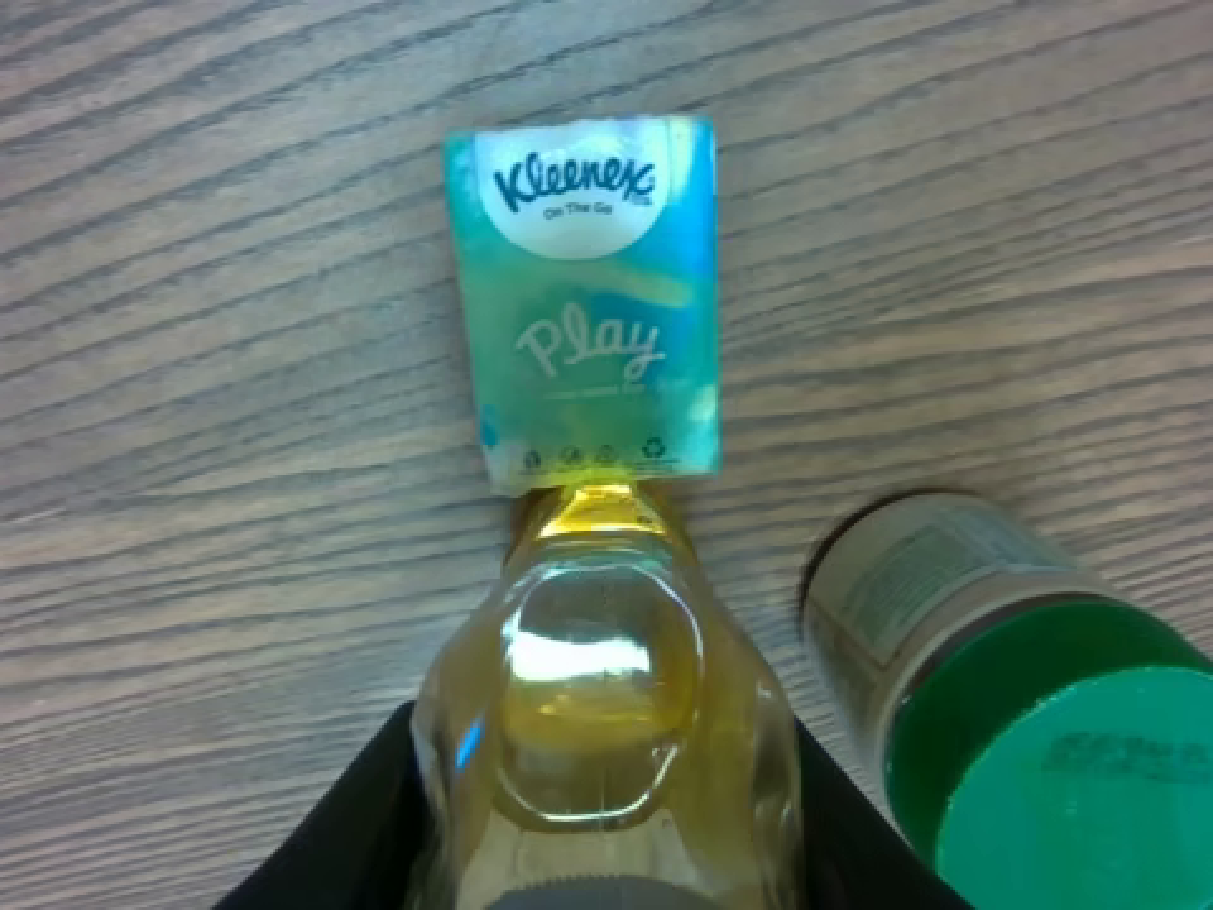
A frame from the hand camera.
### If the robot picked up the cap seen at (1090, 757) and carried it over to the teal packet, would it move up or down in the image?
up

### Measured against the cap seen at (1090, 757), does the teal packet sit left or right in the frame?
left

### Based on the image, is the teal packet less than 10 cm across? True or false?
true

